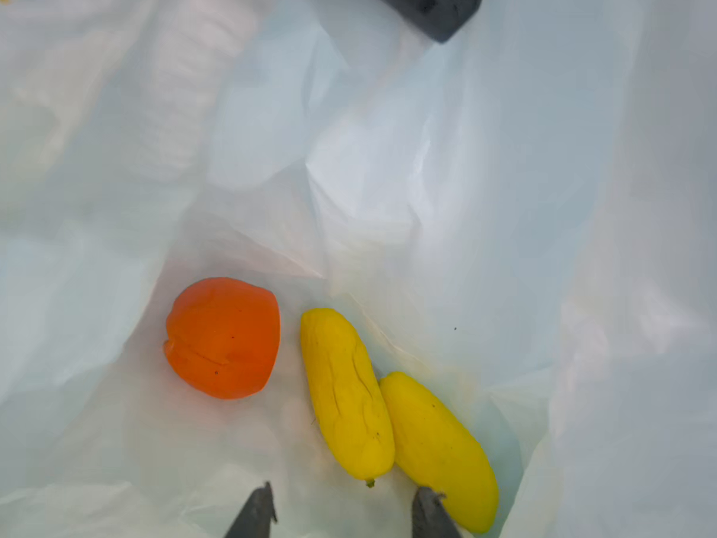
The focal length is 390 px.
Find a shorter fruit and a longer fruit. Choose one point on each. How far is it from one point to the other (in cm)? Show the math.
Shorter fruit: pixel (442, 458), depth ~ 29.2 cm
Longer fruit: pixel (347, 401), depth ~ 27.7 cm
Gap in the image plane ~ 8.2 cm
Depth gap = 29.2 - 27.7 = 1.5 cm
Straight-line distance = sqrt(gap in the image plane**2 + depth gap**2) = sqrt(8.2**2 + 1.5**2) = 8.3 cm
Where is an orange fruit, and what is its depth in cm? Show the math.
Pixel: (221, 346)
Edge pixels: (166, 320), (276, 353)
Apparent span = sqrt((276 - 166)**2 + (353 - 320)**2) = 115 px
Real span ~ 7.0 cm
Depth = focal length * real span / apparent span = 390 * 7.0 / 115 = 23.7 cm
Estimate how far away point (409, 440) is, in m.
0.294
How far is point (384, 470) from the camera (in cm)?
27.2
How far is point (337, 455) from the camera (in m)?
0.273
